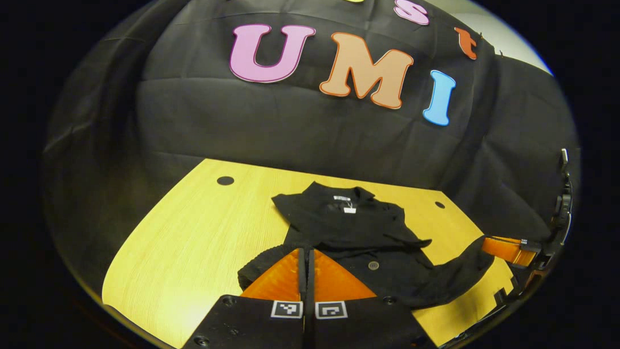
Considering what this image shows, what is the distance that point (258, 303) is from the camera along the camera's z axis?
0.200 ft

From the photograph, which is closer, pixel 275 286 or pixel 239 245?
pixel 275 286

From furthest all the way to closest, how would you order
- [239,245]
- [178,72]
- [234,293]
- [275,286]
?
1. [178,72]
2. [239,245]
3. [234,293]
4. [275,286]

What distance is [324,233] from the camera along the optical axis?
34.0 cm

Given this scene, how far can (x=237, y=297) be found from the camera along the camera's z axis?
6.2 centimetres

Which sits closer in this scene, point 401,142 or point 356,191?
point 356,191

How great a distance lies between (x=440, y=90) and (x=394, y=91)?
10.93 inches

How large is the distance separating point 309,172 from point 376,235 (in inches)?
17.34

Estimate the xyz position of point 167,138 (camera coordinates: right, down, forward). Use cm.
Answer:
(-61.9, -17.6, 59.0)

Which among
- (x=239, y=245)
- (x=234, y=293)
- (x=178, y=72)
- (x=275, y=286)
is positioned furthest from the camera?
(x=178, y=72)

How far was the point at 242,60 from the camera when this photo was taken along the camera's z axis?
51.2 cm

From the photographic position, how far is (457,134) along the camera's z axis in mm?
697

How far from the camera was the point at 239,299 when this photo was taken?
0.061 metres

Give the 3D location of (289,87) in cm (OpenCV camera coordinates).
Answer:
(-7.3, -35.3, 57.5)

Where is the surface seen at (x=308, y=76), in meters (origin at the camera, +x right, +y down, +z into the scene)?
(-0.004, -0.401, 0.561)

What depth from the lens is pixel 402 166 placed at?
0.758m

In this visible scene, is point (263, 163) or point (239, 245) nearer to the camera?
point (239, 245)

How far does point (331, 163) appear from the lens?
2.381 ft

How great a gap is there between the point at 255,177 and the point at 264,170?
0.198 feet

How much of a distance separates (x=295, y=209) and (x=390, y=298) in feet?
1.141

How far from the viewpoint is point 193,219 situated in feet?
1.017

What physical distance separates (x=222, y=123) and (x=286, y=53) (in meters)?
0.386

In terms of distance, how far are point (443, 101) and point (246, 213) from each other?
94.8cm
